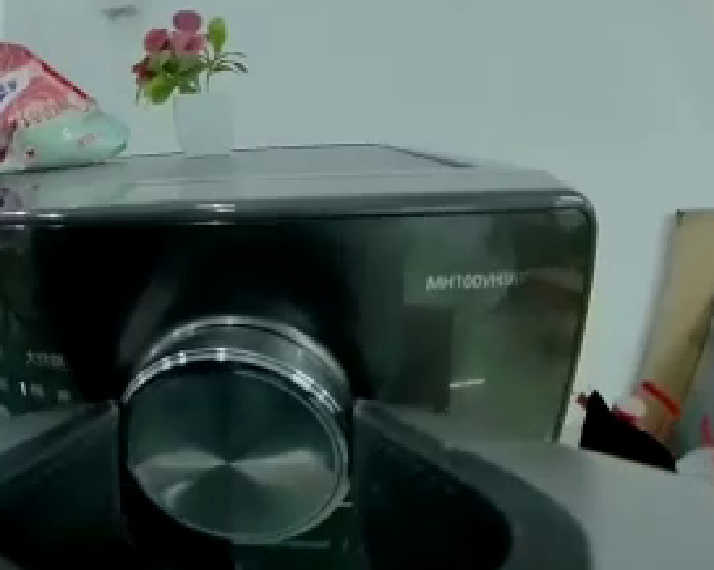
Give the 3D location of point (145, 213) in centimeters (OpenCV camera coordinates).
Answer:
(-5.5, -1.8, 9.3)

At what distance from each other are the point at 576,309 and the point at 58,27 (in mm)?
1129

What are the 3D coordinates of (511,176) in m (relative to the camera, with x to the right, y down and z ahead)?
(0.054, -0.036, 0.136)

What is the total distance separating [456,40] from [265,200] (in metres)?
0.851

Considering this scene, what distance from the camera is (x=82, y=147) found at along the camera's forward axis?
332 mm

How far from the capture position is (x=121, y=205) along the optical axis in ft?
0.305

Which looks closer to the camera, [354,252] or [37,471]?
[37,471]

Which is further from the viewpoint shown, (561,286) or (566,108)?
(566,108)

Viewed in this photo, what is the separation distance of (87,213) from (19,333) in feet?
0.160

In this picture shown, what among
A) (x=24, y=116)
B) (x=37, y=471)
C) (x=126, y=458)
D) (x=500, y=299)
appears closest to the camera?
(x=37, y=471)

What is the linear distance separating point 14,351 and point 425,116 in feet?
2.780

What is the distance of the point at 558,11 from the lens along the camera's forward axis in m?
0.748

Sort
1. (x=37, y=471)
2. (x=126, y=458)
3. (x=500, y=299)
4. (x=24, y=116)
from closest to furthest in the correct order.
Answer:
1. (x=37, y=471)
2. (x=126, y=458)
3. (x=500, y=299)
4. (x=24, y=116)

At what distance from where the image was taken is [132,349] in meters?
0.101

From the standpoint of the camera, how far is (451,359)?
11.7 cm

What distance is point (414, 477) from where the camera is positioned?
0.249 feet

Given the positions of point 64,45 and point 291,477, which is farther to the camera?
point 64,45

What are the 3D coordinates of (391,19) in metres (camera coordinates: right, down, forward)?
(0.100, -0.543, 0.733)

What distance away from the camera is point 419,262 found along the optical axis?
0.350ft

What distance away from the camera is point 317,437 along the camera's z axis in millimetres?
97

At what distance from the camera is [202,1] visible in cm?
68.0

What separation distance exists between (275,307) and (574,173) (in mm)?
957

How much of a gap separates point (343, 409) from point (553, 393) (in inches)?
2.76
